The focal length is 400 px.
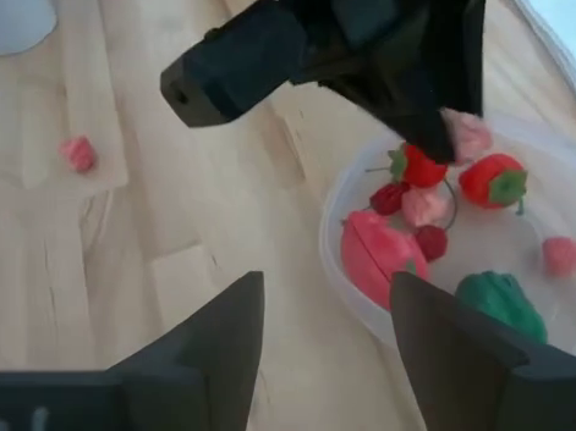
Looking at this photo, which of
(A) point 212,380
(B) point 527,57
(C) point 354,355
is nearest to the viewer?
(A) point 212,380

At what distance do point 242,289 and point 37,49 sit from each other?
477 millimetres

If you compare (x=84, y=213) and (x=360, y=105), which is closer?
(x=360, y=105)

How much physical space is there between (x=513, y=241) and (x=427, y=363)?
227 mm

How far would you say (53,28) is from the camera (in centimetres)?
44.8

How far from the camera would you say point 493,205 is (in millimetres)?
261

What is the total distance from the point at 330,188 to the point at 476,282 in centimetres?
12.7

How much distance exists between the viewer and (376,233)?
235 millimetres

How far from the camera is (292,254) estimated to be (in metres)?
0.288

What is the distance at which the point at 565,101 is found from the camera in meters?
0.321

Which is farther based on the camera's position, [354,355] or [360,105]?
[354,355]

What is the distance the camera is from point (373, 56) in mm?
133

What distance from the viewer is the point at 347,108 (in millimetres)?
344

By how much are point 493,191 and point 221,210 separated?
195mm

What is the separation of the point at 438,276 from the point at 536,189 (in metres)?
0.104

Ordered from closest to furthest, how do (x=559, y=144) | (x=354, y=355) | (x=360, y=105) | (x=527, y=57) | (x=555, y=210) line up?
1. (x=360, y=105)
2. (x=354, y=355)
3. (x=555, y=210)
4. (x=559, y=144)
5. (x=527, y=57)

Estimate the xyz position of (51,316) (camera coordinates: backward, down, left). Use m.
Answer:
(-0.290, 0.074, 0.172)

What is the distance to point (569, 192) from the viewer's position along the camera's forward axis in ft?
0.931

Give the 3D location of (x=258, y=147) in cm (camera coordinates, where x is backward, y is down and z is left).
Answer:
(-33.8, -5.8, 2.5)

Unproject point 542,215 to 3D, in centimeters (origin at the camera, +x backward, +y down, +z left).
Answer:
(-27.8, 0.0, -18.2)

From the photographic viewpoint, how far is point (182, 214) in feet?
1.038

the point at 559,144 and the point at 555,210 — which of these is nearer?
the point at 555,210

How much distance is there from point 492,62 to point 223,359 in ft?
1.248
